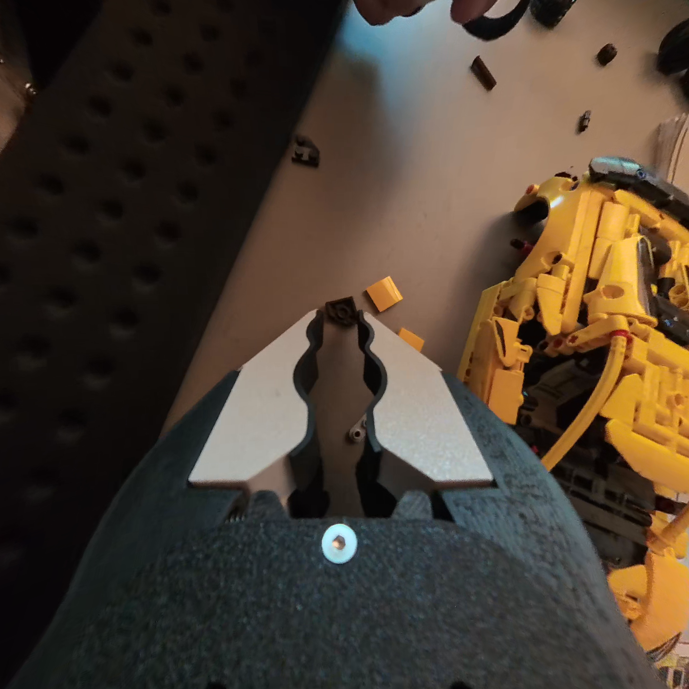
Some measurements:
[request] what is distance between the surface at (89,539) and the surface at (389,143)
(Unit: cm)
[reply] 25.7 cm
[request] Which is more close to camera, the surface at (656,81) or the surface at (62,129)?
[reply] The surface at (62,129)
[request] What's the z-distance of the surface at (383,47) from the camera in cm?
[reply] 19.9 cm
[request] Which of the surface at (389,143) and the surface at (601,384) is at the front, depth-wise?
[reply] The surface at (601,384)
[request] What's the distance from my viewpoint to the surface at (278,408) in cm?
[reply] 8.1 cm
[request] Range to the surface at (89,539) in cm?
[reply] 11.5 cm
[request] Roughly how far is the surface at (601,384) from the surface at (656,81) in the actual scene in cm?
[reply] 34.5 cm
